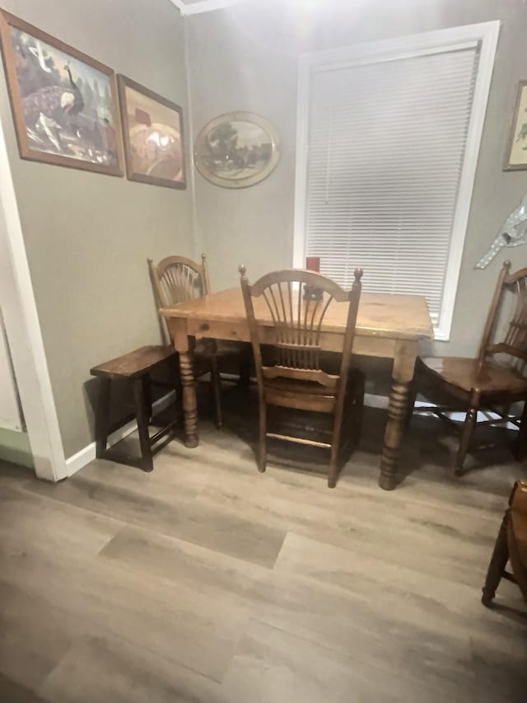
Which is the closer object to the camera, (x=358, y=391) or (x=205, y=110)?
(x=358, y=391)

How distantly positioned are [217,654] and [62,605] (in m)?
0.56

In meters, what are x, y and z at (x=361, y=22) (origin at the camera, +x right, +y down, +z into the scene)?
(0.57, -1.91, 2.23)

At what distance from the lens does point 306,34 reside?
2.34 metres

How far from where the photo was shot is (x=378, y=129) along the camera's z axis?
2.37m

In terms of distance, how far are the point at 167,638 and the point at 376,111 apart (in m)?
2.80

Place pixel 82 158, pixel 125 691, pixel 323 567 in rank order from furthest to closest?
pixel 82 158
pixel 323 567
pixel 125 691

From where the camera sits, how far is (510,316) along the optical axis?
227 centimetres

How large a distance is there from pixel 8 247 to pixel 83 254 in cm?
38

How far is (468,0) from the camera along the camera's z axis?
6.62 feet

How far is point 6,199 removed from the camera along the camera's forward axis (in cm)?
149

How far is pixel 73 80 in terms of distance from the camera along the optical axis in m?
1.72

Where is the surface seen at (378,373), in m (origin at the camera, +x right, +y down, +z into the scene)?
(0.80, 0.16, 2.68)

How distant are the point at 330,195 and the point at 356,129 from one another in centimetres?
41

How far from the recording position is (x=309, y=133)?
2508 millimetres

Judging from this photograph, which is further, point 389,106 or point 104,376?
point 389,106

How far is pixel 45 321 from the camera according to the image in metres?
1.72

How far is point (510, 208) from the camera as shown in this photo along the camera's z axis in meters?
2.17

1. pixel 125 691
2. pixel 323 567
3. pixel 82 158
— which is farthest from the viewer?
pixel 82 158

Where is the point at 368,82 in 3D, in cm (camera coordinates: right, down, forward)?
(64, -163, 233)

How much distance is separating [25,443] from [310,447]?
1495mm

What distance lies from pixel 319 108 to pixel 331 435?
6.73 feet

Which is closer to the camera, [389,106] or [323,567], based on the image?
[323,567]
